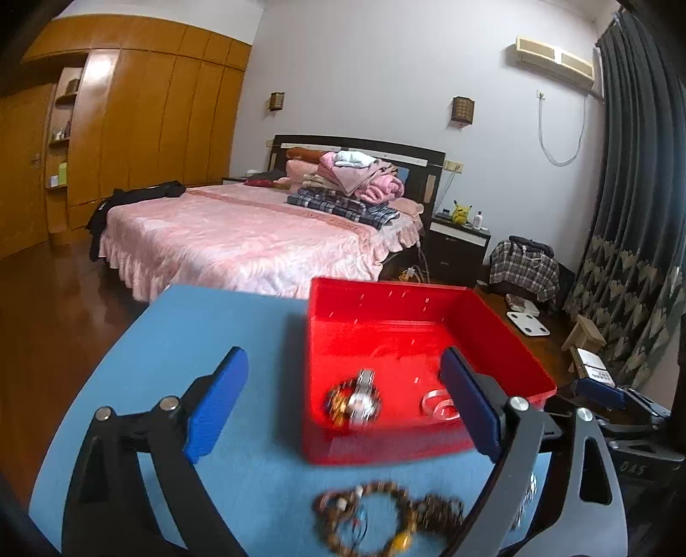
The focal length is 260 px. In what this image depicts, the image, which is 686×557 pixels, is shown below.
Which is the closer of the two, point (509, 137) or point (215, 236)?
point (215, 236)

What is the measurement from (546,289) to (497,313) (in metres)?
0.591

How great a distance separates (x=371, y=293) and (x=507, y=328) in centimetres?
19.2

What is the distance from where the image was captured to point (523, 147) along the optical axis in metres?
1.681

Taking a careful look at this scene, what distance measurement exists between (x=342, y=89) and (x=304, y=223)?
82.86 inches

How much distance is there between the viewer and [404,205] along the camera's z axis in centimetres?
201.3

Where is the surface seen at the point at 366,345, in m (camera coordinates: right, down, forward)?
(0.028, 0.085, 0.340)

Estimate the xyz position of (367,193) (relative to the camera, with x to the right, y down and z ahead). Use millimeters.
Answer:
(113, -443, 1285)

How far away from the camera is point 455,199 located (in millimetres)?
2127

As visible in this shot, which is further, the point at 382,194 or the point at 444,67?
the point at 444,67

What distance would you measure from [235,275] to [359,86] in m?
2.544

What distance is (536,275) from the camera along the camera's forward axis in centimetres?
172.4

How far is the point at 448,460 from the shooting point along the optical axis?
0.188 meters

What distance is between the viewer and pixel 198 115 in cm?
241.0

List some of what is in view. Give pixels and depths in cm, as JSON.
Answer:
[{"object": "pink-covered bed", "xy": [240, 240], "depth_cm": 76.4}]

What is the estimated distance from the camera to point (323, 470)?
17.3cm

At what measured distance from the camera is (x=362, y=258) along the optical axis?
121.0 centimetres

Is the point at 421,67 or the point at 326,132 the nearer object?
the point at 421,67
